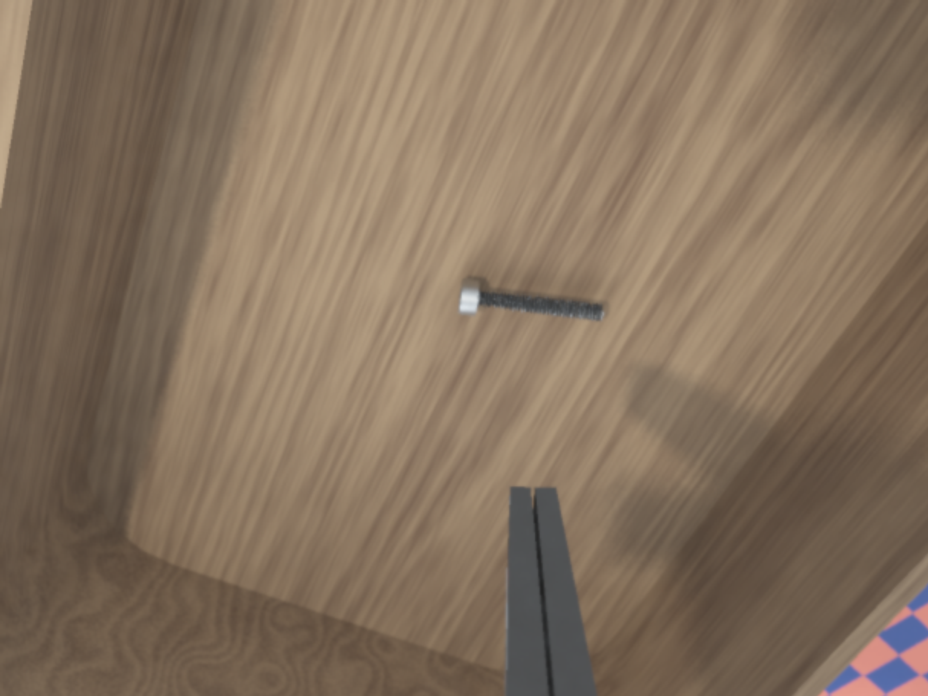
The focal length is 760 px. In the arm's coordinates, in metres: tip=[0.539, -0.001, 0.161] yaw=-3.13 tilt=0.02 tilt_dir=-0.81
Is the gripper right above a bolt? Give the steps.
Bolt: at (525, 303)
Spot straight below the gripper: (518, 306)
Gap right in the image: about 0.002 m
Gap up in the image: about 0.004 m
Image right, in the arm's axes = (cos(yaw), sin(yaw)) = (cos(-3.13), sin(-3.13)) = (-1.000, -0.012)
Image up, in the arm's axes = (-sin(yaw), cos(yaw)) = (0.012, -1.000)
Move = gap right * image right + gap up * image up = 0.002 * (-1.000, -0.012) + 0.004 * (0.012, -1.000) = (-0.002, -0.004) m
Target = tip + move = (0.539, -0.001) + (-0.002, -0.004) = (0.537, -0.005) m
Distance to move = sqrt((-0.002)^2 + (-0.004)^2) = 0.004 m
Lined up (within 0.02 m)? 0.004 < 0.02, so yes
